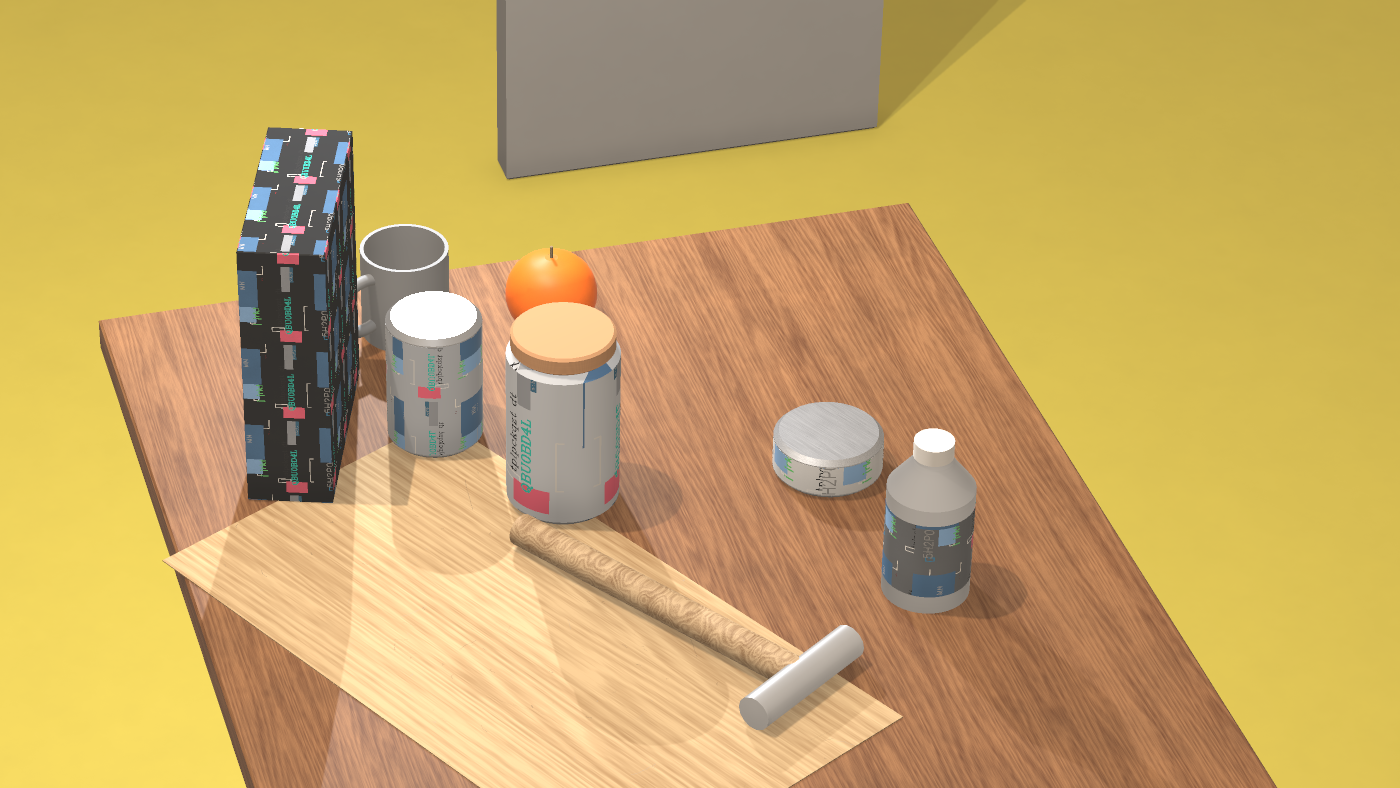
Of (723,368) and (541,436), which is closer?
(541,436)

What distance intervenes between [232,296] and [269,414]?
1.465 metres

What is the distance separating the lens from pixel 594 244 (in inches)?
187.86

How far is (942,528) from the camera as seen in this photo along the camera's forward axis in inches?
123.22

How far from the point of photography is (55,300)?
465.8 centimetres

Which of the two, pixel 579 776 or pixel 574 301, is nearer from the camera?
pixel 579 776

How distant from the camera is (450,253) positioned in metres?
4.750

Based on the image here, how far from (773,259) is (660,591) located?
0.495 meters

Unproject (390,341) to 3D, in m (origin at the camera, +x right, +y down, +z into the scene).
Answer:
(-0.235, -0.040, 3.275)

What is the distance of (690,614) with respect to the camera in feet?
10.258

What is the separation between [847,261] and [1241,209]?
1.391 meters

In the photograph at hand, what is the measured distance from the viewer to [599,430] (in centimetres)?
320.8

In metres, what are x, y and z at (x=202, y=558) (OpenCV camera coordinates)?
(-0.370, 0.122, 3.208)

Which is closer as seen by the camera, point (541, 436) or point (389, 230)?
point (541, 436)

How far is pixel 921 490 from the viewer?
10.244ft

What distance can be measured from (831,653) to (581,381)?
279 mm

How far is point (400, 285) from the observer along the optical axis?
133.84 inches
